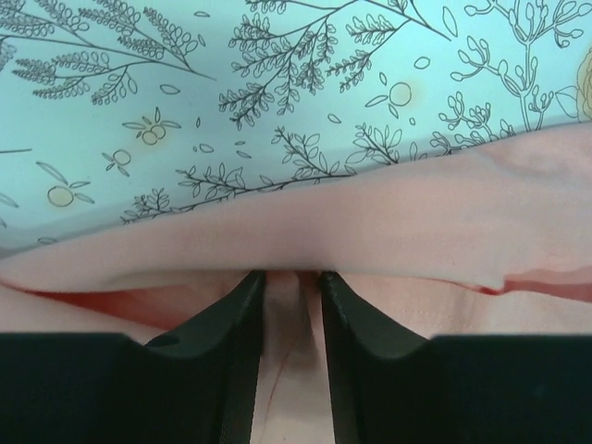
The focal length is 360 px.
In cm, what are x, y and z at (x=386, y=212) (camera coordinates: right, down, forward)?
(3.5, -0.5, 14.1)

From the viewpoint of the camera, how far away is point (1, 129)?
0.406 ft

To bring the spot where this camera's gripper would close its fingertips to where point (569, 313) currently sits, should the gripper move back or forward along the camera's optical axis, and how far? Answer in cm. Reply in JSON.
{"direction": "forward", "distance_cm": 2.0}

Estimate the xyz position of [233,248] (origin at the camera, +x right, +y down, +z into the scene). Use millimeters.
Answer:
(-23, 8, 136)

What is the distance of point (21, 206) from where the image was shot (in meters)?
0.13

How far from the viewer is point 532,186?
150mm

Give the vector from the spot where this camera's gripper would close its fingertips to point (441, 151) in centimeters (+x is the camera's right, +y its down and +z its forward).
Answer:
(6.2, -5.0, 0.2)

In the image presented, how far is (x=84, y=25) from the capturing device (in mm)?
118

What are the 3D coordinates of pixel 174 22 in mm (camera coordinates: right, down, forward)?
(-41, -68, 121)

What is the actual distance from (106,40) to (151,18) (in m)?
0.02

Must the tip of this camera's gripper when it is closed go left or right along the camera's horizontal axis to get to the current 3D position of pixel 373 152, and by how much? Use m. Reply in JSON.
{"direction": "right", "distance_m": 0.032}

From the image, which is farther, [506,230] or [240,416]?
[506,230]

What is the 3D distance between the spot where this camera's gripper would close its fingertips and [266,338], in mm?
29

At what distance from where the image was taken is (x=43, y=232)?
5.40 inches

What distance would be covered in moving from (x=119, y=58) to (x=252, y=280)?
3.45 inches

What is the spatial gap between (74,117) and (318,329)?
12.3 centimetres

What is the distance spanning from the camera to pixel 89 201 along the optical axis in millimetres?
136

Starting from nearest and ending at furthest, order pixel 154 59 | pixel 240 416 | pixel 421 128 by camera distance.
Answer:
pixel 240 416
pixel 154 59
pixel 421 128

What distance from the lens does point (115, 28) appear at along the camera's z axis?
11.9 centimetres

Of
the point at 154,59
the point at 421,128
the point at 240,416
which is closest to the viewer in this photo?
the point at 240,416

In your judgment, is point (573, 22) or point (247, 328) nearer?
point (247, 328)

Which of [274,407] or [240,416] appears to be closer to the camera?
[240,416]

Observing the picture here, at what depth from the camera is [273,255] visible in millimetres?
138

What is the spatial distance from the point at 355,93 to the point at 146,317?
119 millimetres

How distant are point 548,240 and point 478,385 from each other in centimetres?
16.1

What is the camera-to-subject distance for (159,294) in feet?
0.47
